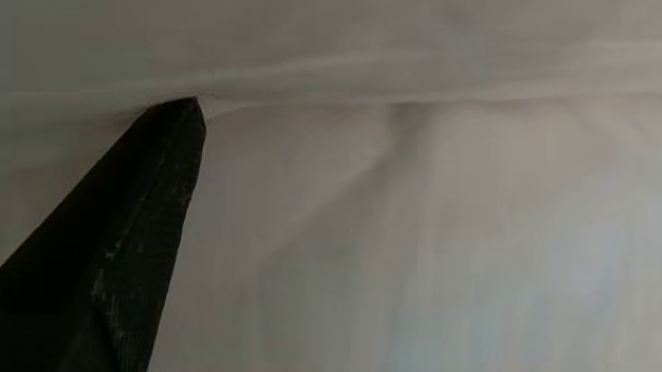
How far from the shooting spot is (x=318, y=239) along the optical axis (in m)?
0.17

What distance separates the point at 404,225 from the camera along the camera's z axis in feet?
0.59

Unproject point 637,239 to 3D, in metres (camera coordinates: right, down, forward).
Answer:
(0.109, 0.019, 0.234)

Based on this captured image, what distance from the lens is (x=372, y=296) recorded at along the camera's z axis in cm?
17.0

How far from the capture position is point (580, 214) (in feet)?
0.72

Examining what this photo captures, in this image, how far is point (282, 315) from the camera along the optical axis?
15.8 centimetres

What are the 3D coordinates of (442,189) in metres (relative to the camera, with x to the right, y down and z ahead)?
(0.032, 0.001, 0.190)

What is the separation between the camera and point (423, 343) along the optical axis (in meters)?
0.17

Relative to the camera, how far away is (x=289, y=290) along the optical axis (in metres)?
0.16

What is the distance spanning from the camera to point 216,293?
0.15 meters

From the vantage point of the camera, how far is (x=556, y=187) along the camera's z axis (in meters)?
0.21
